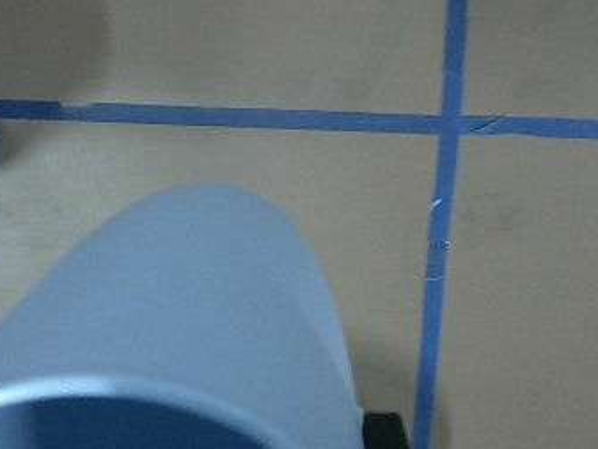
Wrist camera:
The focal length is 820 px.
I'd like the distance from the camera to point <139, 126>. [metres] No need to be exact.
0.40
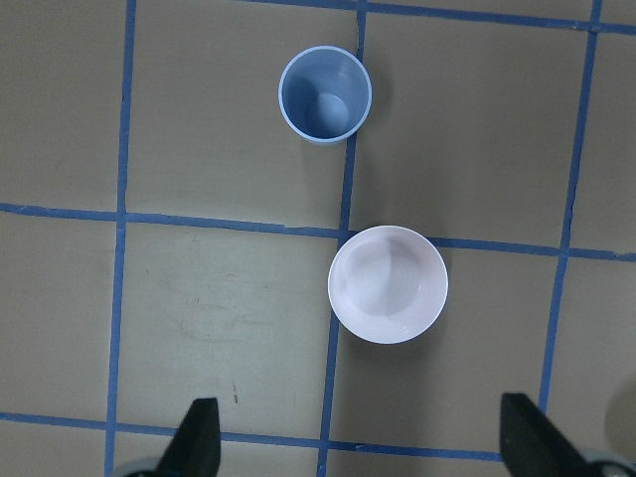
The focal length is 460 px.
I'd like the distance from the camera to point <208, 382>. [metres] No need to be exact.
0.51
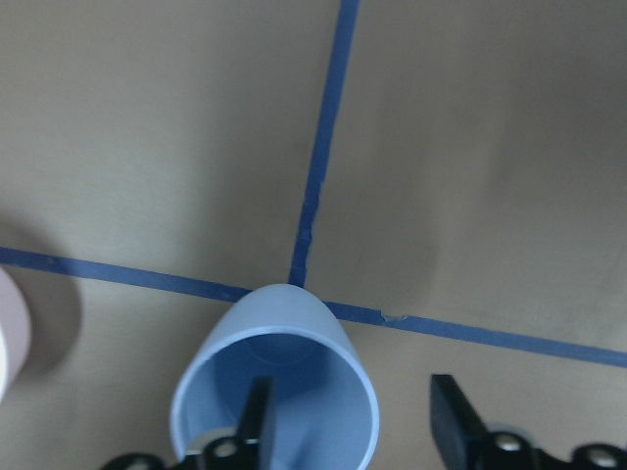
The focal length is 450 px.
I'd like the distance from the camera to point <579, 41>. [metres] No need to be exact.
0.25
